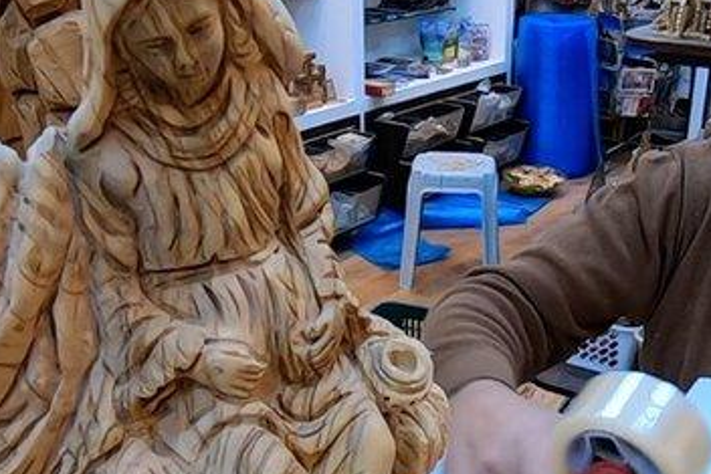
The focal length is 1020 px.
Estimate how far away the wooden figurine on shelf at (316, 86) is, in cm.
471.5
